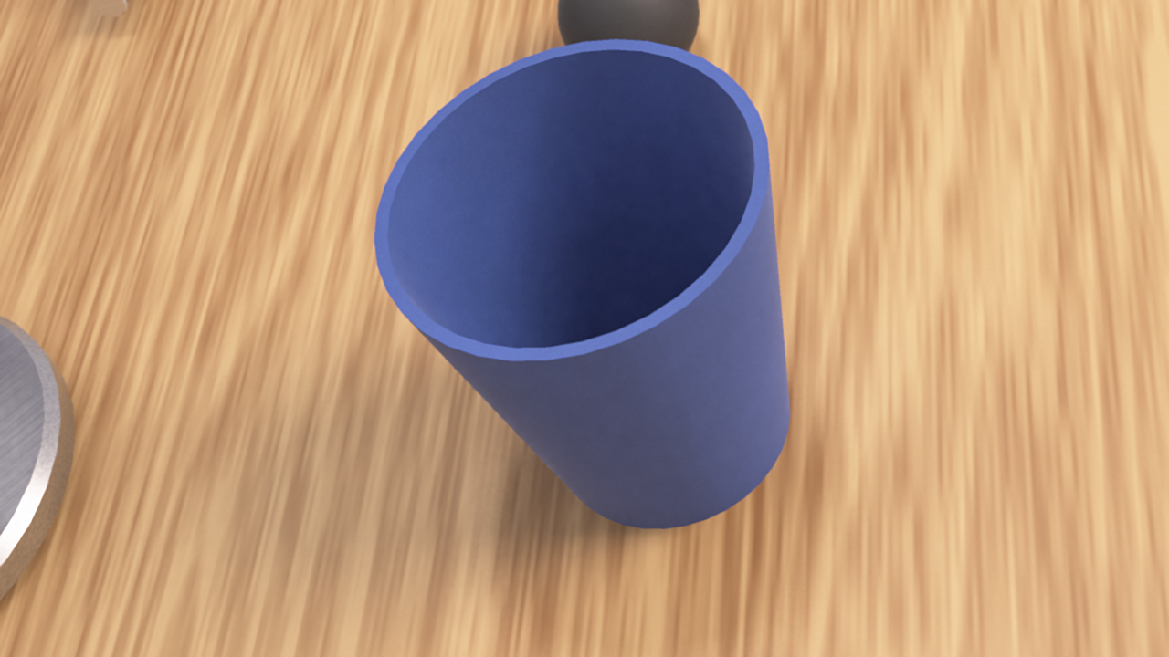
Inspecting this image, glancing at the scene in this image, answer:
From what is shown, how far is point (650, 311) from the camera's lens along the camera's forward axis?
43.3 cm

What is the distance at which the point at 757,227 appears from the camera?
338mm

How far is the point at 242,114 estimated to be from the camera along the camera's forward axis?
53.6cm

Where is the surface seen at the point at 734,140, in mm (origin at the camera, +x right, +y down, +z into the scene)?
(32, -40, 367)

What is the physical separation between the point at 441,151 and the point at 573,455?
2.86 inches

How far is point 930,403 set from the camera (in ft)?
1.336

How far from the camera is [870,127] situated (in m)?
0.462

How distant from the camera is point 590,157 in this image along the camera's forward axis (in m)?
0.398

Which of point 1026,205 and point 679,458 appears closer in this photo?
point 679,458

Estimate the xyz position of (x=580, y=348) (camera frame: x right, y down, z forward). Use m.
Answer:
(-0.001, 0.004, 0.330)

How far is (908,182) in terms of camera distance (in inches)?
17.61

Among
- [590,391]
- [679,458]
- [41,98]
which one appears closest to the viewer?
[590,391]

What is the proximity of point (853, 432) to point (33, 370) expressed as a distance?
0.226 meters

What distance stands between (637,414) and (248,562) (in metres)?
0.132

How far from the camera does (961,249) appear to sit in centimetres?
43.0

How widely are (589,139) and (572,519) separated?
9.2 cm

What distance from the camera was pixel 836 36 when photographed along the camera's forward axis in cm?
48.4

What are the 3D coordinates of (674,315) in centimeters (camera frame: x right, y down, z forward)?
(1.7, -0.3, 32.9)

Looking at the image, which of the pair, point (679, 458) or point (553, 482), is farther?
point (553, 482)

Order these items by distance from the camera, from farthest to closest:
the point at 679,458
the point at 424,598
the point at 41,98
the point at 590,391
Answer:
the point at 41,98, the point at 424,598, the point at 679,458, the point at 590,391

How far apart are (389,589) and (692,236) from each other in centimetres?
11.2

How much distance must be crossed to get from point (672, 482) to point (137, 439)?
0.165 meters
